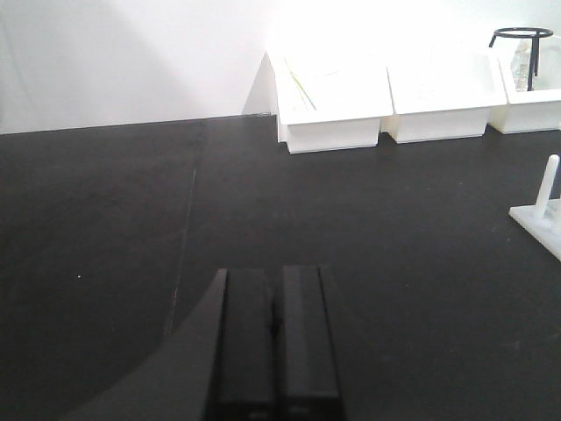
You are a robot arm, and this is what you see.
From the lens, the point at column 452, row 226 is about 43.9 cm away.
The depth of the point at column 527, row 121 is 63.3 cm.
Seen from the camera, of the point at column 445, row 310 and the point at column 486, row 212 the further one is the point at column 486, row 212.
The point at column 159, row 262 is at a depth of 41.8 cm.
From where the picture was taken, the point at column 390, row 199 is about 49.6 cm away.
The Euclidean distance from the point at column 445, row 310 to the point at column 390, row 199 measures 17.8 cm.
